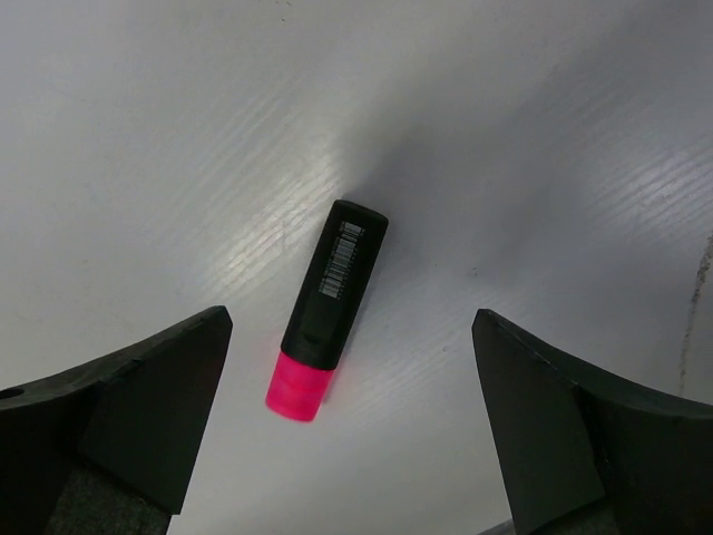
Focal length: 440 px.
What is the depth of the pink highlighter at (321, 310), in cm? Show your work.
Real size ~ 2.5 cm
Opposite edges: (297, 302), (352, 322)
Size in the image = sqrt((352 - 297)**2 + (322 - 302)**2) = 59 px
Distance from the camera = focal length * real size / size in the image = 440 * 2.5 / 59 = 18.6 cm
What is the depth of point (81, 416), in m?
0.074
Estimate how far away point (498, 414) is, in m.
0.121
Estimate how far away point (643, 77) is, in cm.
15.1
